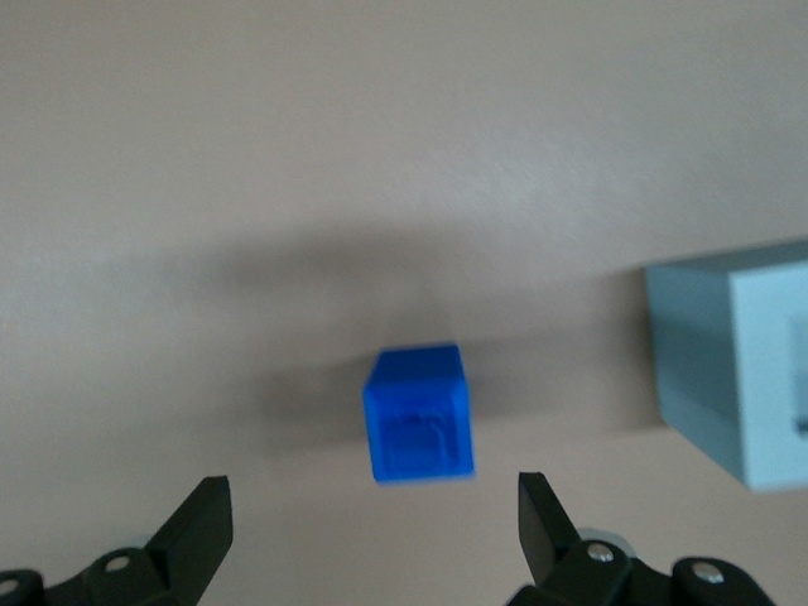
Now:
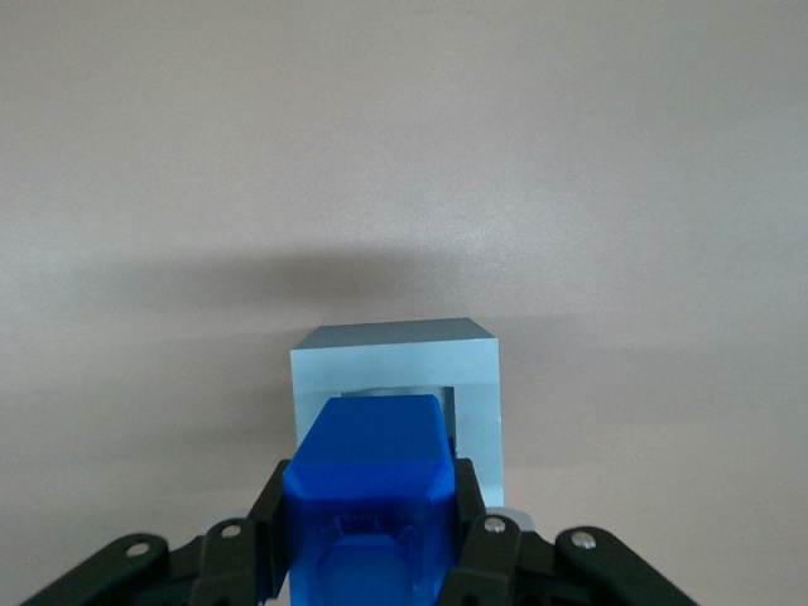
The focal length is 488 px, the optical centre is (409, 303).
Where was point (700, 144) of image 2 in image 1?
out of view
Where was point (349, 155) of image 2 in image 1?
[682, 81]
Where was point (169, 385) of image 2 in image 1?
[497, 352]
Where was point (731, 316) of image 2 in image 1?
out of view
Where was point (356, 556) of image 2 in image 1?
moved
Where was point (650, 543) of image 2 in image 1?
out of view
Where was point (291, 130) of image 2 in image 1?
[615, 60]
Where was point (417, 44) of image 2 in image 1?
out of view
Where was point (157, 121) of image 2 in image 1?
[468, 69]
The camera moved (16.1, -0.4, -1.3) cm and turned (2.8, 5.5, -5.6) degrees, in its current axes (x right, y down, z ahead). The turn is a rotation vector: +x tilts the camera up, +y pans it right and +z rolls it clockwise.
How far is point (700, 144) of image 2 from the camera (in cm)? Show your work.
In image 1: out of view, so can't triangulate
Depth by eye ~ 28.6 cm
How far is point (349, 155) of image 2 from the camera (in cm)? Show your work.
In image 1: (682, 81)
Lens distortion: small
Corrected for the turn = (682, 81) rotated by (-2.8, -5.5, 5.6) degrees = (637, 142)
Parallax in x = 637 - 349 = 288 px
Pixels from centre = 637 - 409 = 228 px
Depth = (focal length * move right - pixels from centre * move ahead) / parallax = (488 * 16.1 - 228 * (-1.3)) / 288 = (7856.8 - (-296.4)) / 288 = 8153.2 / 288 = 28.3 cm
